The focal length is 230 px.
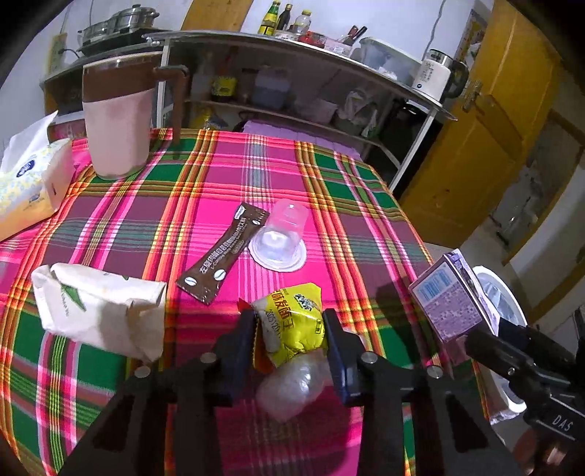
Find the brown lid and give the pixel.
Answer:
(117, 80)

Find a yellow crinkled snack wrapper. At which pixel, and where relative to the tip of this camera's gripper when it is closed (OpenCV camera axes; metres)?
(293, 322), offset (0.002, -0.003, -0.025)

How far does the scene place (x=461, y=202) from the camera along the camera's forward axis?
3.293 ft

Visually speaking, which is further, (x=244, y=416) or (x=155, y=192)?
(x=155, y=192)

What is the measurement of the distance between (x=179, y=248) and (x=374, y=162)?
1195 mm

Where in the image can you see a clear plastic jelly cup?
(282, 237)

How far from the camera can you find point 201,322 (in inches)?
4.94

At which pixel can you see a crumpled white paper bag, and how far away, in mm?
(102,311), 89 mm

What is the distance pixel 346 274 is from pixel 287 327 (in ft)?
0.31

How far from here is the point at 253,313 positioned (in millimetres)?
114

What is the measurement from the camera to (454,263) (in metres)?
0.11

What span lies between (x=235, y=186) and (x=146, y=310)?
153mm

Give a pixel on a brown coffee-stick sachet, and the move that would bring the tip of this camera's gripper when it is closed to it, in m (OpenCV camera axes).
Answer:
[223, 252], offset (-0.046, -0.037, 0.021)

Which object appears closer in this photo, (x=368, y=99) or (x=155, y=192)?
(x=155, y=192)

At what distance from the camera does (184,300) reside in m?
0.13

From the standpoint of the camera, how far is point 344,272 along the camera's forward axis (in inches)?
7.27

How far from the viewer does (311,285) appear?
0.13 meters

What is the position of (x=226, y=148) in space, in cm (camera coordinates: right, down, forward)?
(-8.5, -14.4, 27.0)

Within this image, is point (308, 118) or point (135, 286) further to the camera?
point (308, 118)

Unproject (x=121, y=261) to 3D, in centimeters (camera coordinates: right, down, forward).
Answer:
(-12.3, 0.4, 13.1)

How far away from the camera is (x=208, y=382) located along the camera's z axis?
0.218 ft

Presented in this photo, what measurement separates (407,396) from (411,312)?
133 mm

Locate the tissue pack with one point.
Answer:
(32, 183)
